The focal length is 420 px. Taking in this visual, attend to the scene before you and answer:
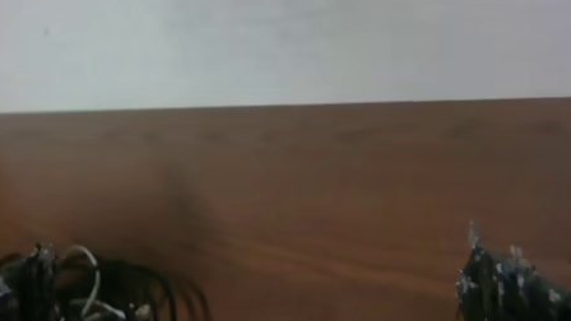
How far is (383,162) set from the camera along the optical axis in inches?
18.93

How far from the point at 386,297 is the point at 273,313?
0.085 m

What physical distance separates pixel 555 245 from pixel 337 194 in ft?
0.611

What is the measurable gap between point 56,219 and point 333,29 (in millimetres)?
440

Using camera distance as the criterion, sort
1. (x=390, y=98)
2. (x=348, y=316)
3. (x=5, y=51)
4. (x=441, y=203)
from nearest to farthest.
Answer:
(x=348, y=316)
(x=441, y=203)
(x=390, y=98)
(x=5, y=51)

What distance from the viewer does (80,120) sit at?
76.0cm

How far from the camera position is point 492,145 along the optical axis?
0.477 metres

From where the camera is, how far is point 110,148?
2.056ft

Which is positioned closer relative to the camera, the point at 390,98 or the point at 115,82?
the point at 390,98

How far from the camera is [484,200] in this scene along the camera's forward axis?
15.76 inches

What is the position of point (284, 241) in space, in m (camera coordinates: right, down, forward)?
(-0.002, 0.074, 0.389)

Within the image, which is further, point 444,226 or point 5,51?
point 5,51

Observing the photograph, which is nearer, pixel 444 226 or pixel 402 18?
pixel 444 226

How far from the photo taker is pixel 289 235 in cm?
39.5

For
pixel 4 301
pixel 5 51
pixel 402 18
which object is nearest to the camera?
pixel 4 301

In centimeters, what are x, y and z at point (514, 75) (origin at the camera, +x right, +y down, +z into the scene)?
(29.1, -11.0, 55.2)

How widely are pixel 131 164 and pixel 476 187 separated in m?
0.425

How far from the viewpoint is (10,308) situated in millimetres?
79

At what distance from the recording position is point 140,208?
469mm

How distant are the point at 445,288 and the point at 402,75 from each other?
13.68 inches

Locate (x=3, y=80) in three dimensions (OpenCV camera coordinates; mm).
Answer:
(-619, -174, 840)

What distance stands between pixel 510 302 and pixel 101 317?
0.333 metres

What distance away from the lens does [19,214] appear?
49.1cm
